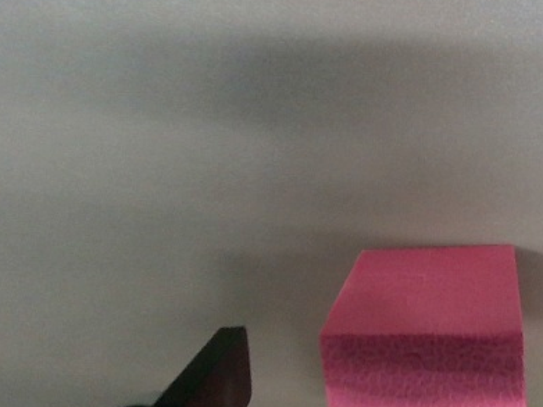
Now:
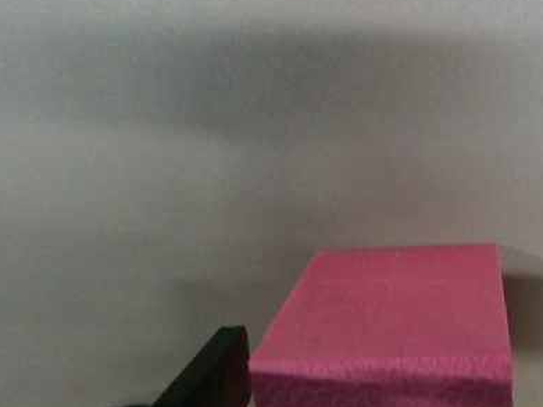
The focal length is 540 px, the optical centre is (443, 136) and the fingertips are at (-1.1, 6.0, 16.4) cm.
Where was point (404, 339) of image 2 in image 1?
[439, 320]
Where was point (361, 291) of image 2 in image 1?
[402, 281]
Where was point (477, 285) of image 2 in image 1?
[496, 279]
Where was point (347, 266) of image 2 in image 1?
[389, 261]
